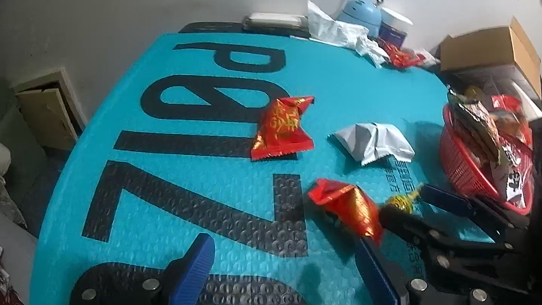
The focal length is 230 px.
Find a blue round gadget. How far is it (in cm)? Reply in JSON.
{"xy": [361, 11], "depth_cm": 34.3}
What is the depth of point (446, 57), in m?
0.42
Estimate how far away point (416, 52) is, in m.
0.40
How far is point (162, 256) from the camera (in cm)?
13.6
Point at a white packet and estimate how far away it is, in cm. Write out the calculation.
Pixel: (374, 144)
Edges: (372, 122), (375, 161)
Apparent size = √((375 - 372)² + (161 - 122)²) = 39 px
True size ≈ 3.5 cm
Depth = focal length × true size / apparent size = 230 × 3.5 / 39 = 20.6 cm
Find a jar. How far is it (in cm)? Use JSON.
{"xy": [395, 28], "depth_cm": 36.9}
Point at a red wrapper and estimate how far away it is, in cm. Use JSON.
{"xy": [403, 57], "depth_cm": 36.1}
